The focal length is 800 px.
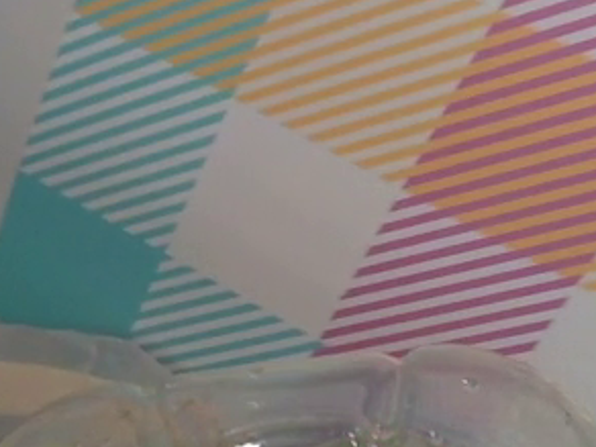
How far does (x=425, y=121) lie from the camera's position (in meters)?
0.346

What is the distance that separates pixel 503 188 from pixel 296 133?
0.095m

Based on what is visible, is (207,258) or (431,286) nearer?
(431,286)

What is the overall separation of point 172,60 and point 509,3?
0.499ft

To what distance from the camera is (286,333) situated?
0.395 m

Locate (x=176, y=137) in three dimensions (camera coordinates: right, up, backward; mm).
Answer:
(-57, 41, -380)

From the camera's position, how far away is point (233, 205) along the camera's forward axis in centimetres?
38.2

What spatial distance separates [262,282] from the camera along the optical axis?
0.391 meters

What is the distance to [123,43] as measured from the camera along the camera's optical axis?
373mm

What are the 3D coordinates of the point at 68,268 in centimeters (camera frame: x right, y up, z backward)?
(-11.8, -2.3, -41.9)

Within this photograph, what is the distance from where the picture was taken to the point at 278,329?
396 mm

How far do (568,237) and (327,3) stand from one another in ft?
0.476

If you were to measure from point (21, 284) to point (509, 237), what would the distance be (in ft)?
0.831

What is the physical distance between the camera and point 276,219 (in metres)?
0.379

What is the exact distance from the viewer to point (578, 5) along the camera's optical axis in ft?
1.032

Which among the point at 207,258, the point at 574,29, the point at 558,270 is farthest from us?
the point at 207,258

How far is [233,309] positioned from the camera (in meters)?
0.399

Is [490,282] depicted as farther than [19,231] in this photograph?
No

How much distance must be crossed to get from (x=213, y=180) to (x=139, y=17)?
0.270ft

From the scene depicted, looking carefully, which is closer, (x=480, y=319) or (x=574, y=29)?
(x=574, y=29)

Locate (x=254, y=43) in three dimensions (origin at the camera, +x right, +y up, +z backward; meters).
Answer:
(-0.019, 0.080, -0.356)

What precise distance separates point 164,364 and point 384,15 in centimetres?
21.0

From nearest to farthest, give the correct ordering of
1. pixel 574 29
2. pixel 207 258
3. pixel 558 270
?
1. pixel 574 29
2. pixel 558 270
3. pixel 207 258
